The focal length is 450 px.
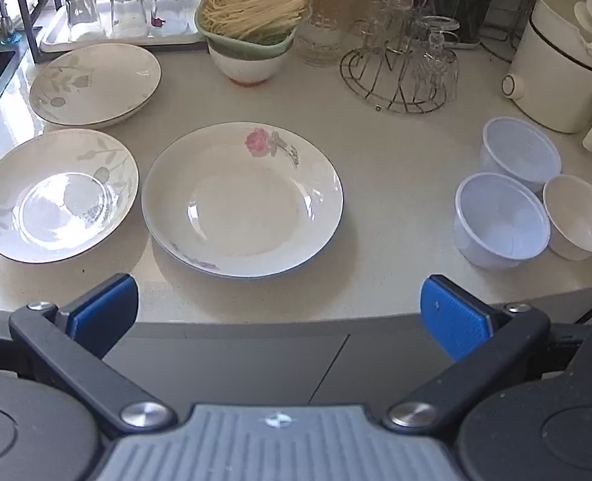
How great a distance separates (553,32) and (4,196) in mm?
740

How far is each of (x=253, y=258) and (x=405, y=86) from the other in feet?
1.232

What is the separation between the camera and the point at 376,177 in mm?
529

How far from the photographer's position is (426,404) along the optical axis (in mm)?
67

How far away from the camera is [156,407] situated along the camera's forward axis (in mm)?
64

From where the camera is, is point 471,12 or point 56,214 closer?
point 56,214

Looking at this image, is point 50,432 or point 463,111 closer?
point 50,432

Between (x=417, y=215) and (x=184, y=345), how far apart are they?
288 mm

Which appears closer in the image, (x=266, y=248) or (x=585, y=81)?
(x=266, y=248)

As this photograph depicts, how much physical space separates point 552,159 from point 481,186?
0.144 metres

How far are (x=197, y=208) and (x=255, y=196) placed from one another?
6.3 centimetres

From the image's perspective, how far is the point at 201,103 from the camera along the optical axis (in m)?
0.571

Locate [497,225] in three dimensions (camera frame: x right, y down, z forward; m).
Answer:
(0.237, -0.012, 0.500)

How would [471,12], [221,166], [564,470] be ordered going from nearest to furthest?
1. [564,470]
2. [221,166]
3. [471,12]

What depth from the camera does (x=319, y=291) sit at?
434mm

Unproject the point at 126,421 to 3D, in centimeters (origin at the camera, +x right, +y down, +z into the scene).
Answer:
(-2.4, 2.7, 6.1)

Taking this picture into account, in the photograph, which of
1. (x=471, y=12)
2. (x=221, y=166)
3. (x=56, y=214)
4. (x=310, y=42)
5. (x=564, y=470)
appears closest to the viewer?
(x=564, y=470)

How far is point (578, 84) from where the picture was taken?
547mm

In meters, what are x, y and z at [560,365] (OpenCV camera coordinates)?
(0.063, 0.032, 0.093)

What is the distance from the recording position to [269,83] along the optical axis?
0.609 metres

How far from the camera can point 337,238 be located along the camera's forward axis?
0.472m

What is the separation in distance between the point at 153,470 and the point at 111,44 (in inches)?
25.79

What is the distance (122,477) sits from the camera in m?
0.049
